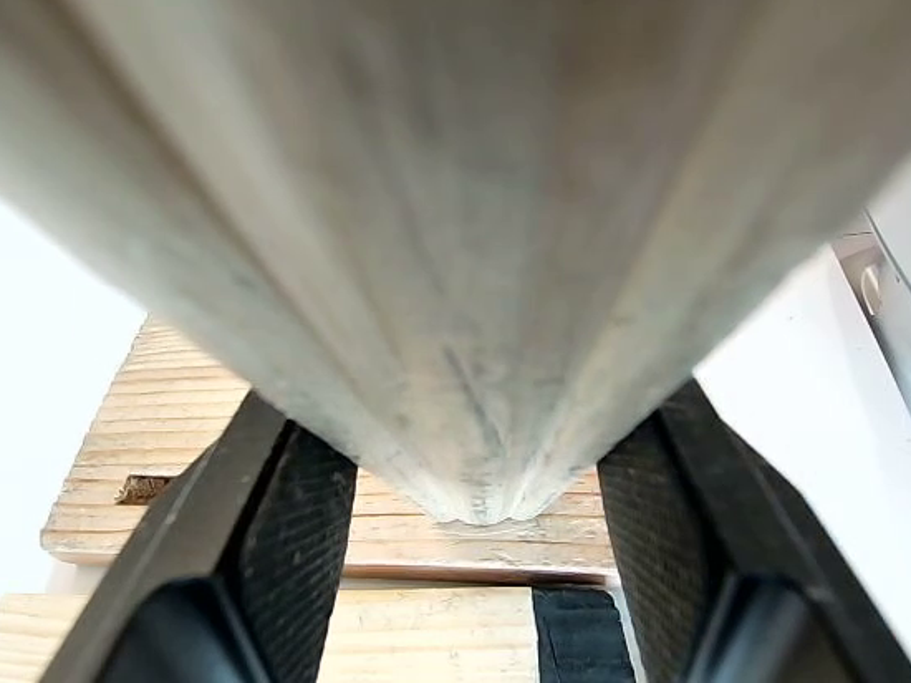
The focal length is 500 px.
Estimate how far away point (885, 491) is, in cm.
18.1
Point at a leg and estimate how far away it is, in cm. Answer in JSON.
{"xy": [448, 188], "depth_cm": 4.1}
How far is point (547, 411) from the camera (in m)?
0.065
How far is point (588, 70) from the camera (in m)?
0.035
